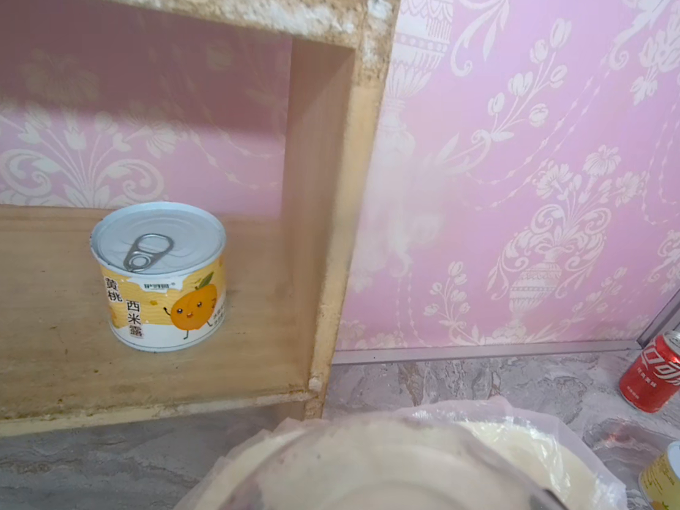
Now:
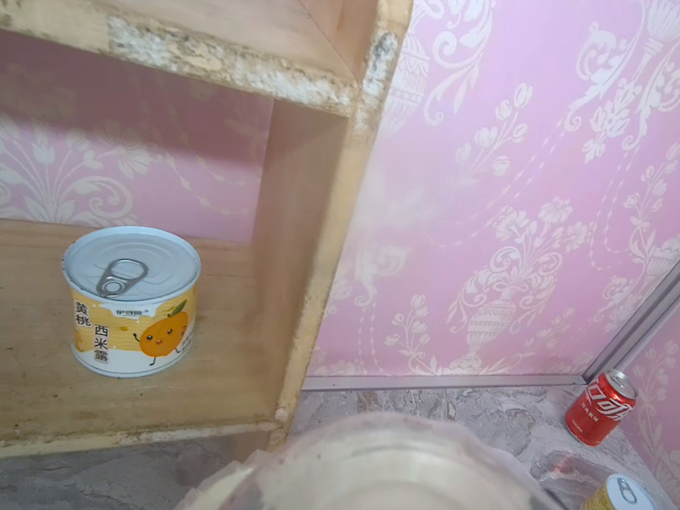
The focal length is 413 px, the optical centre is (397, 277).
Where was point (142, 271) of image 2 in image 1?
[168, 245]
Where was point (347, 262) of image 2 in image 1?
[380, 232]
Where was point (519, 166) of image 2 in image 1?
[559, 114]
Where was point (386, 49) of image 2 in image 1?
out of view
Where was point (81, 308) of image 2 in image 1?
[111, 284]
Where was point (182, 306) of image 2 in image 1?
[209, 278]
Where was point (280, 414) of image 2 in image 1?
[313, 384]
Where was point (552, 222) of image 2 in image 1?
[598, 174]
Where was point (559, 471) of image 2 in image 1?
[614, 440]
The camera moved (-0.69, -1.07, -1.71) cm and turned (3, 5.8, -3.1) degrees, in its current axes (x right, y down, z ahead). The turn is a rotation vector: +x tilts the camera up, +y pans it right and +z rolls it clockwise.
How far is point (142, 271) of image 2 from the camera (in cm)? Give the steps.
In image 1: (168, 245)
Lens distortion: small
Without the rotation = (168, 245) rotated by (-3, -5.8, 3.1) degrees = (113, 251)
Shift in x = 113 - 142 = -29 px
Pixels from centre = 113 - 397 = -284 px
Depth = (focal length * move right - pixels from centre * move ahead) / shift = (413 * (-0.69) - (-284) * (-1.71)) / (-29) = (-284.97 - 485.64) / (-29) = -770.61 / (-29) = 26.6 cm
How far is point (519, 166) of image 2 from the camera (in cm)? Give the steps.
In image 1: (559, 114)
Lens distortion: small, but non-square pixels can throw off triangulation
Depth by eye ~ 50.0 cm
